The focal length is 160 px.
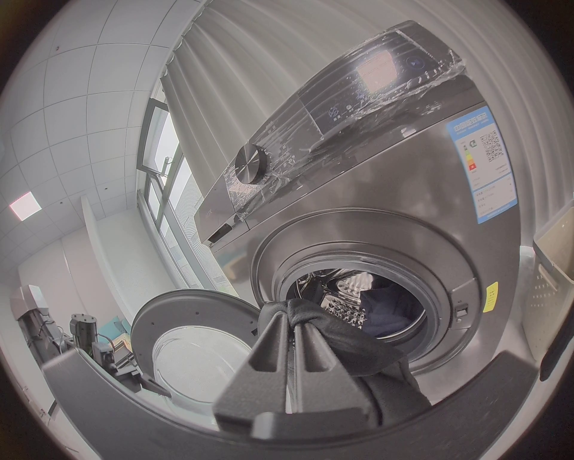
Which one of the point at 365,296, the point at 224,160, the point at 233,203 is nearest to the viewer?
the point at 233,203

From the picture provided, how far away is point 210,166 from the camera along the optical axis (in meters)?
1.026

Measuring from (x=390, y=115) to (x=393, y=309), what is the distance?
48.4 cm

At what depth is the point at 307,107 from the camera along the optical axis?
0.503ft

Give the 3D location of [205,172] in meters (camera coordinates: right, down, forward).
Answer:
(-0.632, -0.437, 1.072)

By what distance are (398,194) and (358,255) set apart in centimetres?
9.5

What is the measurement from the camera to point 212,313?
12.20 inches

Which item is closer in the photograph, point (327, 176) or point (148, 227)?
point (327, 176)

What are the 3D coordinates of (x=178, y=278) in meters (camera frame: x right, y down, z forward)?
(-2.461, 1.123, 2.993)

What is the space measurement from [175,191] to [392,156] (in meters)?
2.684

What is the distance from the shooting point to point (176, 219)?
2.314 metres

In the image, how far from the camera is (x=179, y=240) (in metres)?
2.316

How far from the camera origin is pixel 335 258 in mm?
217

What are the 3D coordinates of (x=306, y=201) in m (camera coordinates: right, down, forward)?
(0.026, -0.037, 0.201)

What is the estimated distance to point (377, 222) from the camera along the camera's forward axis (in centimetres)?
17.0

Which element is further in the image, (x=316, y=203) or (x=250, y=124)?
(x=250, y=124)

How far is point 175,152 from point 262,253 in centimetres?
223.2

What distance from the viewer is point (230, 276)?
40.4 centimetres

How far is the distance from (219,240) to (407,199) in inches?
14.59

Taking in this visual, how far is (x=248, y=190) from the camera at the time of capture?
237 mm

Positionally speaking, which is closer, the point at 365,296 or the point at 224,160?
the point at 365,296

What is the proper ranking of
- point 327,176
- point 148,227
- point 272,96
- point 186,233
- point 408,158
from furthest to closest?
1. point 148,227
2. point 186,233
3. point 272,96
4. point 327,176
5. point 408,158

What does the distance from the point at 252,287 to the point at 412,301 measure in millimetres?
458
